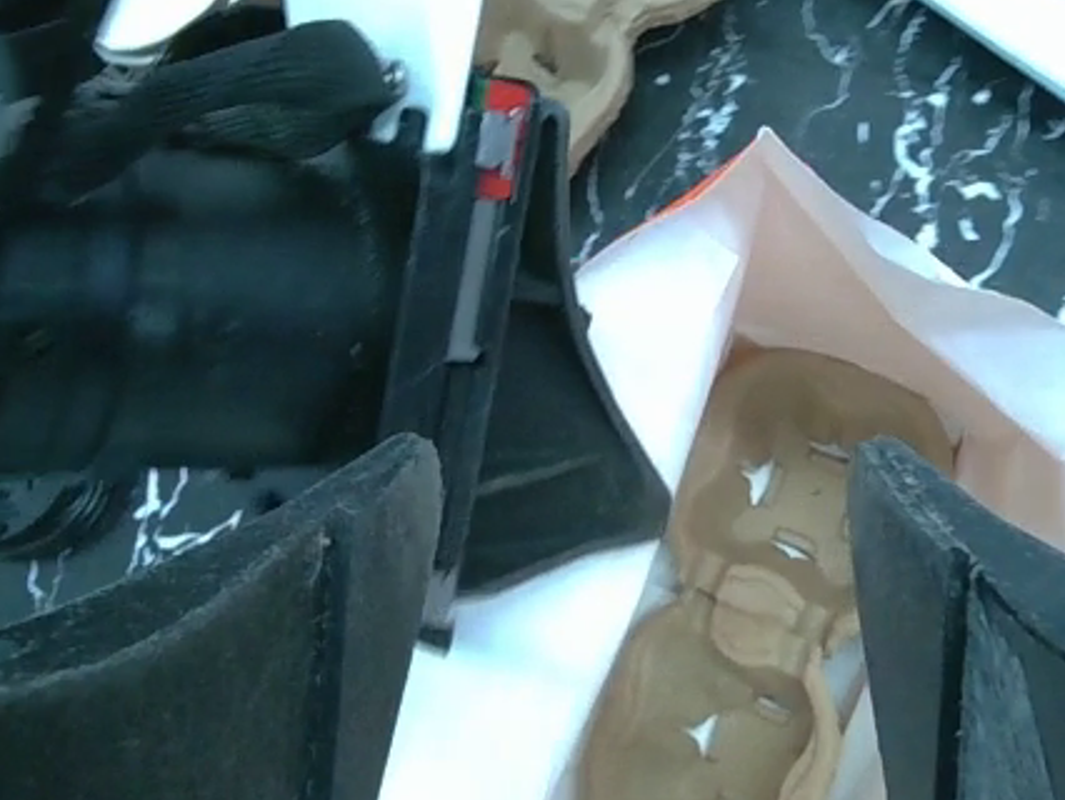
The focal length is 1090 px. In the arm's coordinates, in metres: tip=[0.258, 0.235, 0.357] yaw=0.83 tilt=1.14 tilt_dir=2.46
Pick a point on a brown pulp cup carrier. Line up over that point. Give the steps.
Brown pulp cup carrier: at (756, 646)
Where the gripper would land: (766, 572)
Offset right in the picture ≈ -0.006 m
Offset up in the picture ≈ -0.029 m
Picture right, in the arm's axes = (cos(yaw), sin(yaw)) = (cos(0.83), sin(0.83)) = (0.675, 0.738)
Picture up, in the arm's axes = (-sin(yaw), cos(yaw)) = (-0.738, 0.675)
Move = offset right × picture right + offset up × picture up = -0.006 × (0.675, 0.738) + (-0.029) × (-0.738, 0.675) = (0.017, -0.024) m
Goal = tip + move = (0.258, 0.235) + (0.017, -0.024) = (0.275, 0.211) m
Length of the move = √(0.017² + (-0.024)²) = 0.029 m
Lined up before the move (within 0.02 m)? 0.029 ≥ 0.02, so no
